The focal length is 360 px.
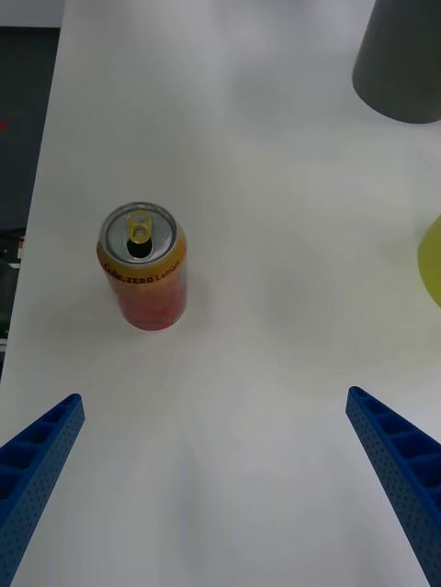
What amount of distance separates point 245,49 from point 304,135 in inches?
7.65

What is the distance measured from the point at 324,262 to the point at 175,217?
0.176 metres

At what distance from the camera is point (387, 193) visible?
0.466 m

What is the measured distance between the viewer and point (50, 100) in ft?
1.551

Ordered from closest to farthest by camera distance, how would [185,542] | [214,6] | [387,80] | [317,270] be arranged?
[185,542] → [317,270] → [387,80] → [214,6]

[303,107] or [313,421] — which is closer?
[313,421]

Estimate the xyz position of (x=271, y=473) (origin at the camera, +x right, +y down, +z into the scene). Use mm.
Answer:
(48, 155, 313)

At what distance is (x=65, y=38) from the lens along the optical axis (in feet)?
1.738

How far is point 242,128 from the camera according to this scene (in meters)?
0.485

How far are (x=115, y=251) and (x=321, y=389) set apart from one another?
0.233m

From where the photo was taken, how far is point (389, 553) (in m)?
0.301

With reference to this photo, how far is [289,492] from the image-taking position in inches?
12.14

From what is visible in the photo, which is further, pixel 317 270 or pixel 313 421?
pixel 317 270

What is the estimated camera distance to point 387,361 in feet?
1.214

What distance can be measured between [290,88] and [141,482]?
0.552m

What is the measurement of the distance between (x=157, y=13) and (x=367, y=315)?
57.7 cm

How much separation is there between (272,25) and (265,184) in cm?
35.7

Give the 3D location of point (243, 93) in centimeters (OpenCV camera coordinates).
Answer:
(3.9, -29.4, 51.8)

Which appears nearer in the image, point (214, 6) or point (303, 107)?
point (303, 107)

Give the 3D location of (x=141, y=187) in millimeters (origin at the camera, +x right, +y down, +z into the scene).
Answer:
(-87, -127, 421)

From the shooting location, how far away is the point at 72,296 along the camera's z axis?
356mm

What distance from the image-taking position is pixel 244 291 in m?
0.382

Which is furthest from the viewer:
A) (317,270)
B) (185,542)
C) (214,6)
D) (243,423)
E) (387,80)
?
(214,6)
